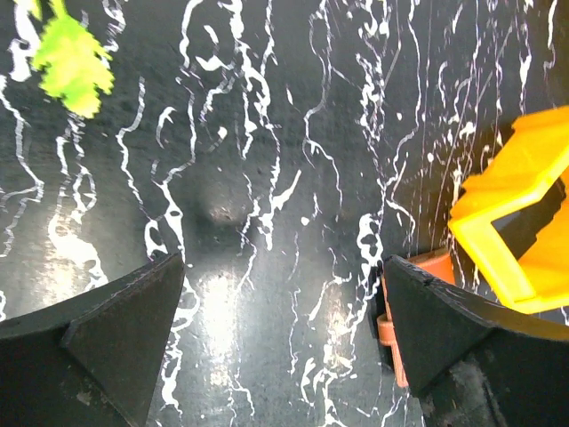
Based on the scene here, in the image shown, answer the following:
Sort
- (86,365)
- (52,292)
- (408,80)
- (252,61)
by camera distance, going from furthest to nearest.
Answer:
(408,80) > (252,61) > (52,292) > (86,365)

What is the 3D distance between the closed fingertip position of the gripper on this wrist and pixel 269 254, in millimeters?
114

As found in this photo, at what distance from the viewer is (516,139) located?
33.3cm

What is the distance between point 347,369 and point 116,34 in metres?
0.302

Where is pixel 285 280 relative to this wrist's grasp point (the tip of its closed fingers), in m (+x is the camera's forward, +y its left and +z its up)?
(0.119, -0.002, -0.030)

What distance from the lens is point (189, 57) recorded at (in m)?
0.235

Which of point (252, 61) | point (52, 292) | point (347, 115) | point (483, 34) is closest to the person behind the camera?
point (52, 292)

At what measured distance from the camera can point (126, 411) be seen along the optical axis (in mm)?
98

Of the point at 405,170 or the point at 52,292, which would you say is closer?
the point at 52,292

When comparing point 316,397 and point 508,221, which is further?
point 508,221

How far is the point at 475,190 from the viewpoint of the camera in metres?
0.307

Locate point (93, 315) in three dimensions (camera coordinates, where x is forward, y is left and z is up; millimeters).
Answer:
(81, 45, -23)

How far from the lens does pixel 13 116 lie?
201 mm

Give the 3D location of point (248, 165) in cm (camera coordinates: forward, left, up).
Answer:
(25.3, 2.7, 3.7)

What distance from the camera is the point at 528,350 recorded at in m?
0.060

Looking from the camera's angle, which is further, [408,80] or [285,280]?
[408,80]

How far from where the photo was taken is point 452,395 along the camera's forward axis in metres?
0.087

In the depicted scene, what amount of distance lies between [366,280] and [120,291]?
0.759 ft

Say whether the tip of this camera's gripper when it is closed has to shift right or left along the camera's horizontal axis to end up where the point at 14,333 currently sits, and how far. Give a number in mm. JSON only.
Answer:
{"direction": "left", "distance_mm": 47}

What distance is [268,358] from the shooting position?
266 mm

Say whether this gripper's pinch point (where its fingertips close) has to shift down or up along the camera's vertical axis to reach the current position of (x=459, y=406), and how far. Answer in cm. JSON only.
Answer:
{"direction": "down", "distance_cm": 2.7}

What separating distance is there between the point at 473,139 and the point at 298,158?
0.185 meters

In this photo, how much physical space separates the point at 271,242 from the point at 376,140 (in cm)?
12.4

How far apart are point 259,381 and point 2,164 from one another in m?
0.223

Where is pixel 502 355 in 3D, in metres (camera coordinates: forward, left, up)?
(0.068, -0.043, -0.027)

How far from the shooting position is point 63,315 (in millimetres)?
79
